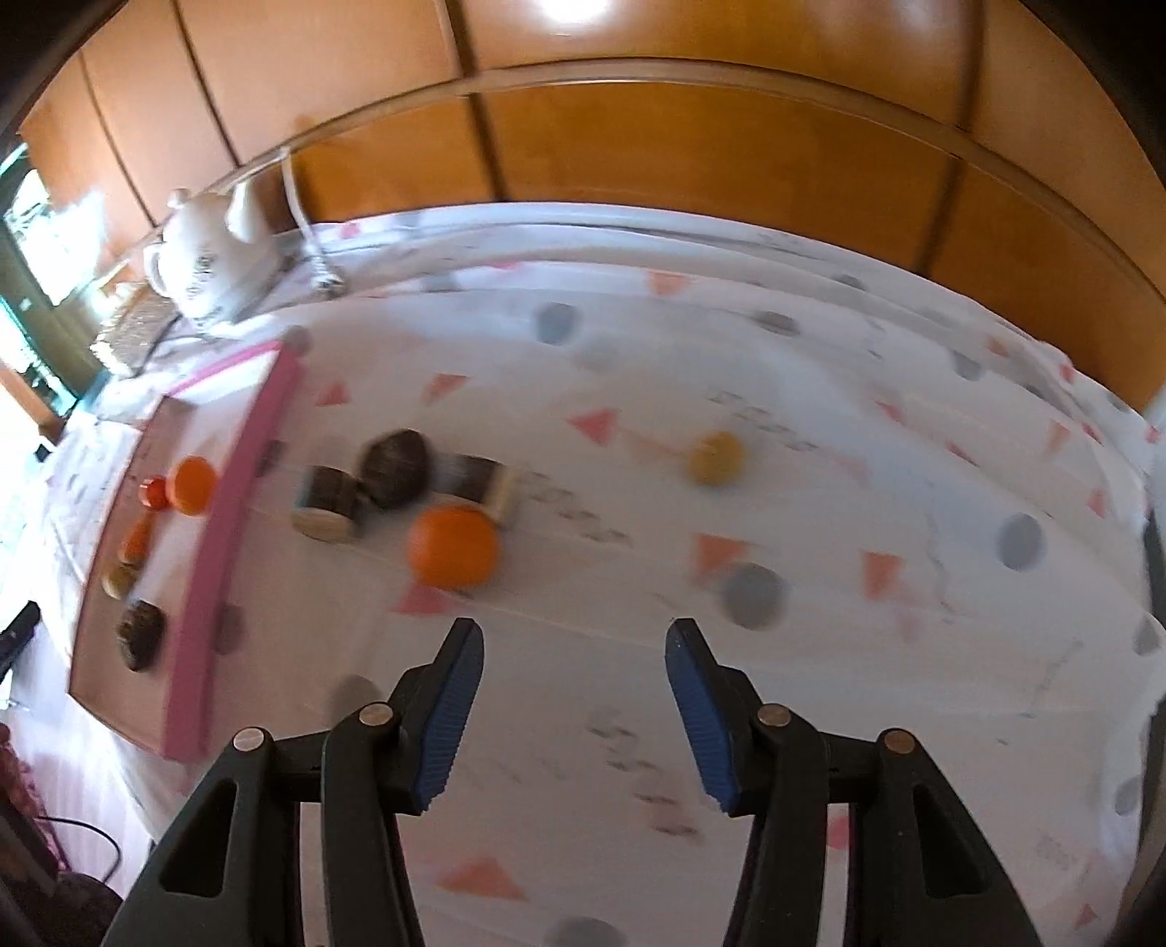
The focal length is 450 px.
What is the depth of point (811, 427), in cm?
21.7
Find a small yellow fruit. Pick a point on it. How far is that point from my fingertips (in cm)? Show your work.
Where the fingertips would meet: pixel (577, 631), depth: about 12.9 cm
Small yellow fruit: pixel (718, 455), depth: about 19.8 cm
Ahead = object depth - fingertip depth = 19.8 - 12.9 = 6.9 cm
Right of the fingertips: about 6.6 cm
Down from the fingertips: about -6.1 cm
Distance = sqrt(ahead^2 + right^2 + down^2) = sqrt(6.9^2 + 6.6^2 + (-6.1)^2) = 11.3 cm
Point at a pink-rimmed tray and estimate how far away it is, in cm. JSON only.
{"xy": [224, 416], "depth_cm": 28.2}
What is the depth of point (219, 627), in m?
0.193
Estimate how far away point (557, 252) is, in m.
0.310
